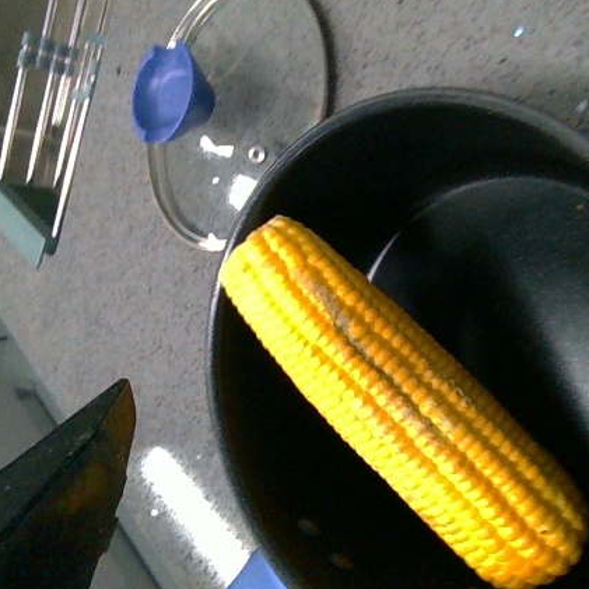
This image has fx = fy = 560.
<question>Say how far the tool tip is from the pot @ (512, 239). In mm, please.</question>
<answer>About 143 millimetres.</answer>
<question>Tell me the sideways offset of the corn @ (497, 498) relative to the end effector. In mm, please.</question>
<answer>50 millimetres right.</answer>
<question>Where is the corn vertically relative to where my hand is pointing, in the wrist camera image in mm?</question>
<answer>77 millimetres down.</answer>
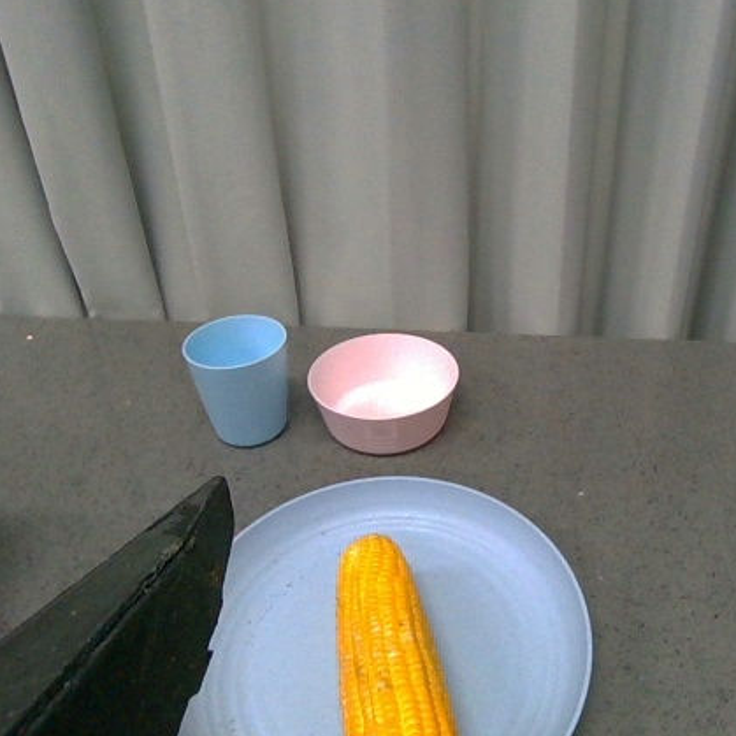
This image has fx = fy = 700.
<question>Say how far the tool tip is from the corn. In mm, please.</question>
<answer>About 268 millimetres.</answer>
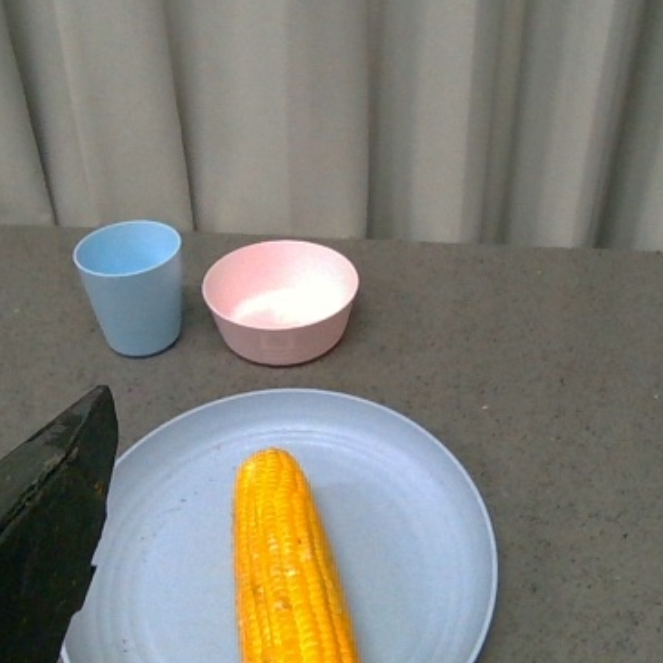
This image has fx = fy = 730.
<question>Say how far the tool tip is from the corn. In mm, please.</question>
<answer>About 268 millimetres.</answer>
